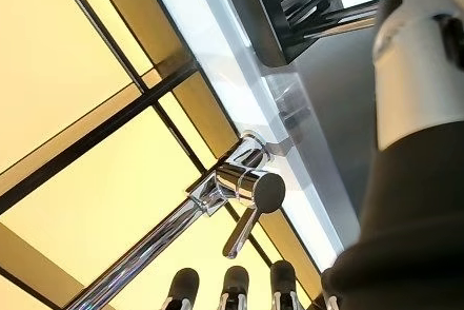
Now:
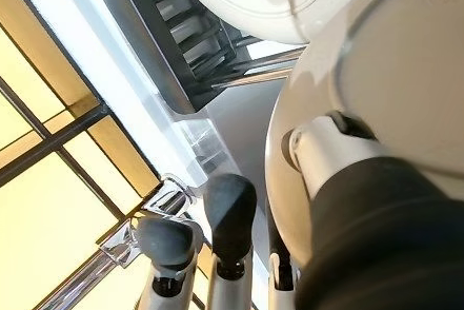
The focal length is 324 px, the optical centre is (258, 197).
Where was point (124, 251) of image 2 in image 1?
[210, 201]
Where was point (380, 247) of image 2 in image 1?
on the gripper
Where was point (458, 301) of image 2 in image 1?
on the gripper
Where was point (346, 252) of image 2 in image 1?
on the gripper
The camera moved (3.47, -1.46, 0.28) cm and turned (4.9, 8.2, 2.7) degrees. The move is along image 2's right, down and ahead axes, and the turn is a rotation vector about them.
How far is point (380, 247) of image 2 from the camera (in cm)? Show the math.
In image 1: it moves with the camera, so can't triangulate
Depth ≈ 5.3 cm
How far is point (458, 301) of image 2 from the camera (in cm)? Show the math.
In image 1: it moves with the camera, so can't triangulate
Depth ≈ 4.6 cm
